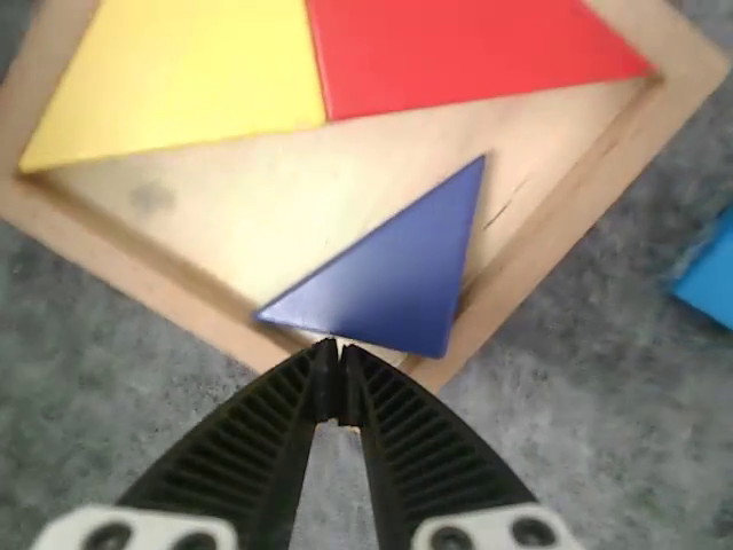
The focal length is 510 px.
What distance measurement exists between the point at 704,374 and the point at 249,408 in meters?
0.122

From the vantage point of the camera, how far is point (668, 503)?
0.516 ft

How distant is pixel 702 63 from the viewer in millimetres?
106

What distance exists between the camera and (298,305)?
125mm

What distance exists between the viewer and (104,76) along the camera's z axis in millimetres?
108

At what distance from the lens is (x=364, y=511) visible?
0.157 metres

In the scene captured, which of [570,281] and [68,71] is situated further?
[570,281]

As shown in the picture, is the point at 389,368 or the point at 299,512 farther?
the point at 299,512

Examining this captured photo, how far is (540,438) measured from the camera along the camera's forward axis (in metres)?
0.148

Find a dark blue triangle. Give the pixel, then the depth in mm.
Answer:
(396,268), 121 mm

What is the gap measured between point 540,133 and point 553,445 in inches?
3.46

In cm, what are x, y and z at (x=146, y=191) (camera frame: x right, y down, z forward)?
(-5.4, -1.9, 12.1)

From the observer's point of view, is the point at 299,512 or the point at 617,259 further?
the point at 299,512

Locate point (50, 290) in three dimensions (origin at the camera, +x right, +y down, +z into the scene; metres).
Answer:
(-0.083, 0.004, 0.132)

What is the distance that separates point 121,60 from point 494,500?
110 millimetres

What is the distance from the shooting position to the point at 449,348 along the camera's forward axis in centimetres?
12.9

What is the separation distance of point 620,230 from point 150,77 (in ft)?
0.371

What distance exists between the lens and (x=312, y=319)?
125 millimetres
